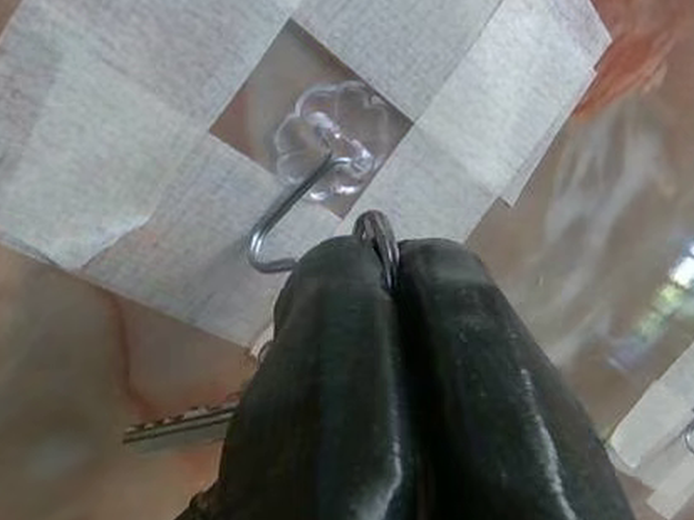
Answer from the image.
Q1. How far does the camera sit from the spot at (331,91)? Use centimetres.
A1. 11.3 cm

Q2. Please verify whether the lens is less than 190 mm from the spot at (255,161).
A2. Yes

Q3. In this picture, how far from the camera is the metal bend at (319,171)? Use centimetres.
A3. 12.0 cm

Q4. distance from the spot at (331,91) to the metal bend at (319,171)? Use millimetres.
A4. 15 mm

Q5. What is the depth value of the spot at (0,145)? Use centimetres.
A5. 9.2 cm

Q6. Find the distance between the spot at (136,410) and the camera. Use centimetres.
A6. 12.8 cm

